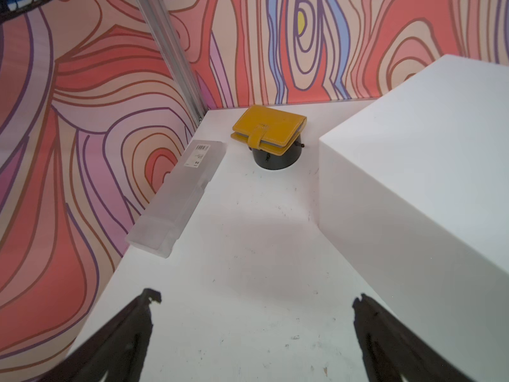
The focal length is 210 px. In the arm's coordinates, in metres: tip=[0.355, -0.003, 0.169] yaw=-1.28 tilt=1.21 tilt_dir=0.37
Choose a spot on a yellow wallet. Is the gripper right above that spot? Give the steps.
Yellow wallet: at (268, 130)
Spot straight below the gripper: (287, 355)
Error right in the picture ≈ 0.007 m (measured parallel to the ground, though from here the point appears left of the landing spot)
Error up in the picture ≈ 0.258 m
Picture right, in the arm's axes = (cos(yaw), sin(yaw)) = (cos(-1.28), sin(-1.28)) = (0.287, -0.958)
Picture up, in the arm's axes = (-sin(yaw), cos(yaw)) = (0.958, 0.287)
Move = error right × picture right + error up × picture up = 0.007 × (0.287, -0.958) + 0.258 × (0.958, 0.287) = (0.249, 0.067) m
Goal = tip + move = (0.355, -0.003) + (0.249, 0.067) = (0.604, 0.064) m
Distance to move = √(0.249² + 0.067²) = 0.258 m
Lined up (within 0.02 m)? 0.258 ≥ 0.02, so no
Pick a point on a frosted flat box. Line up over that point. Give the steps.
Frosted flat box: at (177, 195)
Spot straight below the gripper: (287, 355)
Error right in the picture ≈ -0.154 m
Error up in the picture ≈ 0.201 m
Picture right, in the arm's axes = (cos(yaw), sin(yaw)) = (cos(-1.28), sin(-1.28)) = (0.287, -0.958)
Picture up, in the arm's axes = (-sin(yaw), cos(yaw)) = (0.958, 0.287)
Move = error right × picture right + error up × picture up = -0.154 × (0.287, -0.958) + 0.201 × (0.958, 0.287) = (0.148, 0.205) m
Goal = tip + move = (0.355, -0.003) + (0.148, 0.205) = (0.503, 0.202) m
Distance to move = √(0.148² + 0.205²) = 0.253 m
Already lined up (within 0.02 m)? 0.253 ≥ 0.02, so no
